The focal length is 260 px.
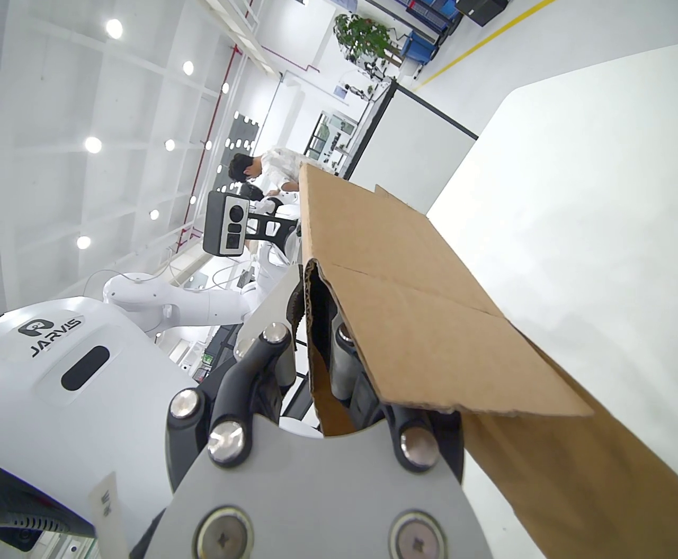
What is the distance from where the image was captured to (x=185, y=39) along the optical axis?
427.7cm

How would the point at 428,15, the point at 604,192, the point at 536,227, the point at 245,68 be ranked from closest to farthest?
the point at 604,192 < the point at 536,227 < the point at 428,15 < the point at 245,68

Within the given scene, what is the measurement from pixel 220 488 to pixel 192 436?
0.017 metres

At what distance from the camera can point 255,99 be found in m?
6.078

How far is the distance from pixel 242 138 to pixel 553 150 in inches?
286.21

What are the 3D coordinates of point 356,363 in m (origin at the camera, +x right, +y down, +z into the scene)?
(0.008, 0.030, 0.083)

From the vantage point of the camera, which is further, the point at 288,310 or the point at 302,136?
the point at 302,136

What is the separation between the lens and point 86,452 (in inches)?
10.06

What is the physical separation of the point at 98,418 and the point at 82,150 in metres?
5.056

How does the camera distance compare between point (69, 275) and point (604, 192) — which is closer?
point (604, 192)

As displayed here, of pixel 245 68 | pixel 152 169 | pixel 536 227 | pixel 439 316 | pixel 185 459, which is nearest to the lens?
pixel 185 459

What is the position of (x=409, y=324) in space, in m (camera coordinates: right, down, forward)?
(0.028, 0.019, 0.091)

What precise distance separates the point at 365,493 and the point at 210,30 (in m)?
7.087

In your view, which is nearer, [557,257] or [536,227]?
[557,257]

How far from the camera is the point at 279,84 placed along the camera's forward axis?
19.120 ft

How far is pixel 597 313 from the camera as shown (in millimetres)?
238

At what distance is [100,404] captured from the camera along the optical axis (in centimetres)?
29.0

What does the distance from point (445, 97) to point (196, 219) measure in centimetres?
656.7

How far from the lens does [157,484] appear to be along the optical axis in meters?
0.289

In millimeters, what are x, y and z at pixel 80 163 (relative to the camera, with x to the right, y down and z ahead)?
(-3704, -1606, 3547)

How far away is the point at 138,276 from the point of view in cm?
54.2

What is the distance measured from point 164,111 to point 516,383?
635.2cm

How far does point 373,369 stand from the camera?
0.230 ft
